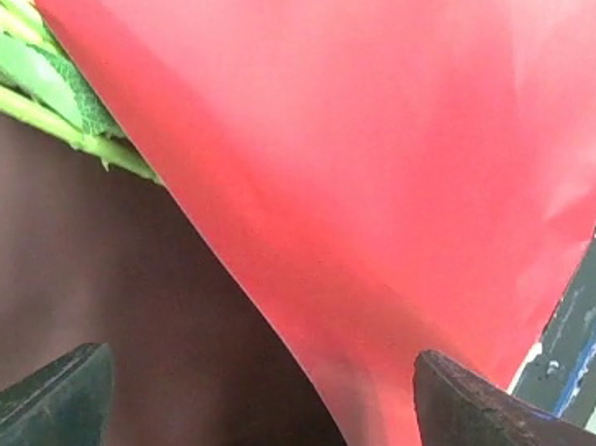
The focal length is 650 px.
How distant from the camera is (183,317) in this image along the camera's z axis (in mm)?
210

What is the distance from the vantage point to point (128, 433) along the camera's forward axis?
20.7 cm

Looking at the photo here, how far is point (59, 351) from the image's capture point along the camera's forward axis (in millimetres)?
184

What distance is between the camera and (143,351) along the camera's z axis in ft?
0.667

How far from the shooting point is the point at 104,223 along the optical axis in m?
0.183

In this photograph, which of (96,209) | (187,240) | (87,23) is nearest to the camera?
(87,23)

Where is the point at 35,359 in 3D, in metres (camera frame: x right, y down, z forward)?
(-0.076, 0.039, 0.179)

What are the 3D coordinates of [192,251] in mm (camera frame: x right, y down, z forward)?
(-34, 9, 206)

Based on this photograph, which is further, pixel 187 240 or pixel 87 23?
pixel 187 240

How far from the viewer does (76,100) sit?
0.135 meters

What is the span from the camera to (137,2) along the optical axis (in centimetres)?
15.9

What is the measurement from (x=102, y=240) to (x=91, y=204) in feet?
0.038

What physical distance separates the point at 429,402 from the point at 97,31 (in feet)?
0.364

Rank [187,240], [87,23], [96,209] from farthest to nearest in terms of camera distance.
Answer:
[187,240]
[96,209]
[87,23]

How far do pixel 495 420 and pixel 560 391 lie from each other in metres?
0.365

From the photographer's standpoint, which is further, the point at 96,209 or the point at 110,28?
the point at 96,209

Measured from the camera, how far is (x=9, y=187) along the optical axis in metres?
0.163

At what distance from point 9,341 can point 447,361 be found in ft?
0.389

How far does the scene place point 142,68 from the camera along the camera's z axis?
0.159m

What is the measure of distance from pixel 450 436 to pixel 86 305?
0.114 m

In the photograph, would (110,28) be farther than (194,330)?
No

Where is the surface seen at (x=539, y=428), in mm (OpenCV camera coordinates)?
(36, 30, 94)

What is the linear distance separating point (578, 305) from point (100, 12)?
34.9cm
